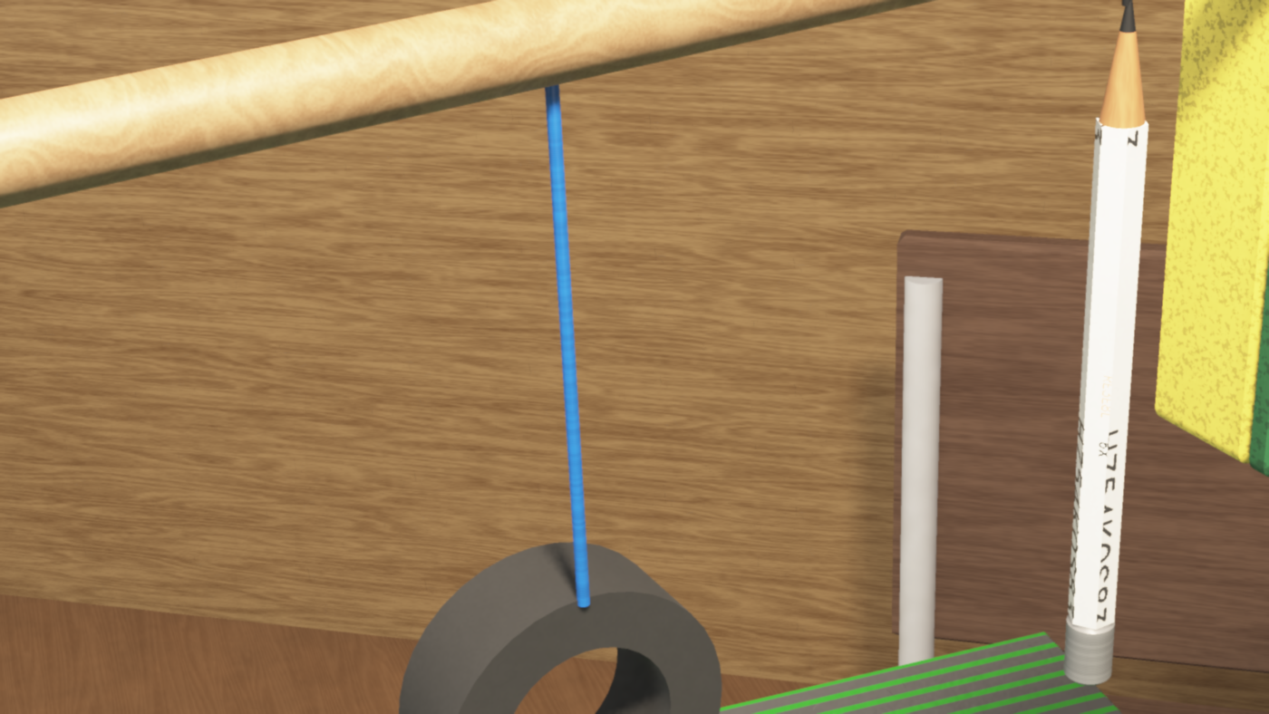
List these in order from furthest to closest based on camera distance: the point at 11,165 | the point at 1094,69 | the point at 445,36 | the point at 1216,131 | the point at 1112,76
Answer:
the point at 1094,69 → the point at 1216,131 → the point at 1112,76 → the point at 445,36 → the point at 11,165

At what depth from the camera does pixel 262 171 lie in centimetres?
238.7

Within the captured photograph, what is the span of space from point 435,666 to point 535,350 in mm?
2056

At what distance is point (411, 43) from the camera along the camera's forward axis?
0.284 meters

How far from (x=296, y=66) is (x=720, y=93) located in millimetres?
1950

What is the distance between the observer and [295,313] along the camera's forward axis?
245.9cm

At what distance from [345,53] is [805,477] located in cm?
212.3

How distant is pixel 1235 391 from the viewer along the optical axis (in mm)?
424

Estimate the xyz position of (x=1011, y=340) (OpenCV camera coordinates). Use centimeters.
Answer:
(27.8, -1.2, 154.9)

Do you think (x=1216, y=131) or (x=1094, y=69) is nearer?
(x=1216, y=131)

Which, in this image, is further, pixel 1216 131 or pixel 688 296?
pixel 688 296

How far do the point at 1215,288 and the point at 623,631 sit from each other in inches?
5.95

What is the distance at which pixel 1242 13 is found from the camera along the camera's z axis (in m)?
0.396

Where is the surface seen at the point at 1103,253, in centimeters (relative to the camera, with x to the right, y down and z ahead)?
(8.3, -1.8, 37.1)

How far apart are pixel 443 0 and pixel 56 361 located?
0.718 m

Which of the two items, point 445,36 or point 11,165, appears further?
point 445,36

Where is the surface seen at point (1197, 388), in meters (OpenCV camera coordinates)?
(0.116, 0.006, 0.433)

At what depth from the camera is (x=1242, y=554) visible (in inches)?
62.11

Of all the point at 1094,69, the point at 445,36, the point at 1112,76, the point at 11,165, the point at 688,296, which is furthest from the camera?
the point at 688,296

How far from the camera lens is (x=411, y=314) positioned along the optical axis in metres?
2.420

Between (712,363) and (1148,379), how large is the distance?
86.4 cm

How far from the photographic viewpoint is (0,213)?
250.2cm

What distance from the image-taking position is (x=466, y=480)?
2.501m
